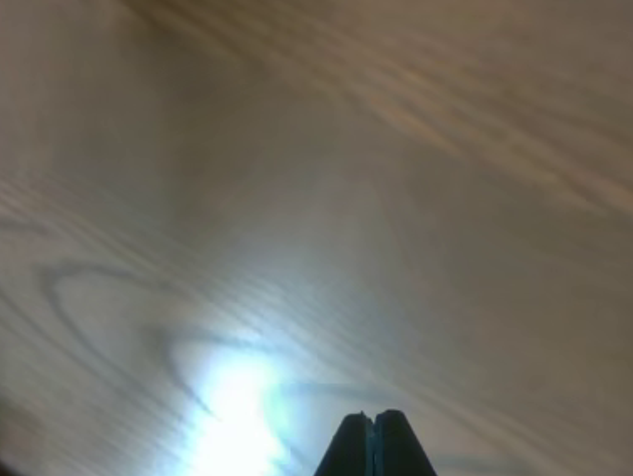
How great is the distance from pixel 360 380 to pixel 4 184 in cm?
33.5

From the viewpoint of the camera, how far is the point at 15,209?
0.470 metres

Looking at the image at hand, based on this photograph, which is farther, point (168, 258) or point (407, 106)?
point (168, 258)

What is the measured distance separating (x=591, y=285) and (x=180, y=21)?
0.370 m

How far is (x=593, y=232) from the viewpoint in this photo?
0.360 meters

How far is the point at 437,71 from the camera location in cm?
39.4

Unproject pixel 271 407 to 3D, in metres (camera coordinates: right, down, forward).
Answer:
(-0.033, 0.127, 0.407)

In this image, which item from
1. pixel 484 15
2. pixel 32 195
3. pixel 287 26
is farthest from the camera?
pixel 32 195

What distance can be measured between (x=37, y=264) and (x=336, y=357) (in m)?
0.257

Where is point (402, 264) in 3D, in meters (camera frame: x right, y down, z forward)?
(0.063, 0.020, 0.391)

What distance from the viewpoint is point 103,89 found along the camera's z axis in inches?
18.02

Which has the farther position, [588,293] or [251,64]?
[251,64]

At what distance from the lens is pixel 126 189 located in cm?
44.7

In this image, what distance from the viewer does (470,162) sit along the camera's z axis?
1.260ft

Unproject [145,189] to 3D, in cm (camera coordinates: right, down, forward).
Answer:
(-13.3, -3.8, 44.3)

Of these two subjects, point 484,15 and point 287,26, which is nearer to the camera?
point 484,15

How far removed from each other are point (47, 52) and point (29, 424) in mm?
304

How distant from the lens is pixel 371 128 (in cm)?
40.3

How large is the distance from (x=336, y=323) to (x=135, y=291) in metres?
0.163

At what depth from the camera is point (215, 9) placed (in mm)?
439

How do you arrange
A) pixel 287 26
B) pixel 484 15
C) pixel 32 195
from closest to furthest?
pixel 484 15
pixel 287 26
pixel 32 195

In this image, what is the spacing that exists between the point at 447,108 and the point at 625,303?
0.184 metres

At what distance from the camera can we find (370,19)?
1.341 feet
